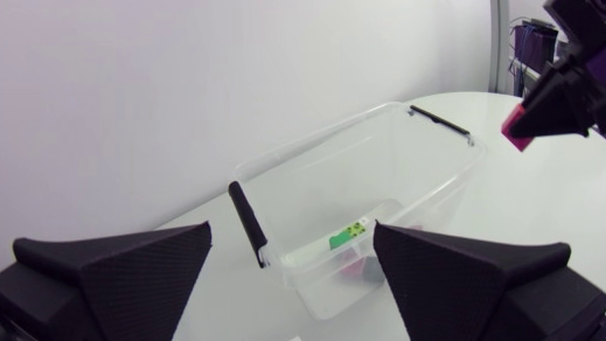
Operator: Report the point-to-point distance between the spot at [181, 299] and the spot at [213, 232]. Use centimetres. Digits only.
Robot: 43.8
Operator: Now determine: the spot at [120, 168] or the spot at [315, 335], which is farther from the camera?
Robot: spot at [120, 168]
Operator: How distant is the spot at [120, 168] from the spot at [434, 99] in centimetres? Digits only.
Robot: 88.5
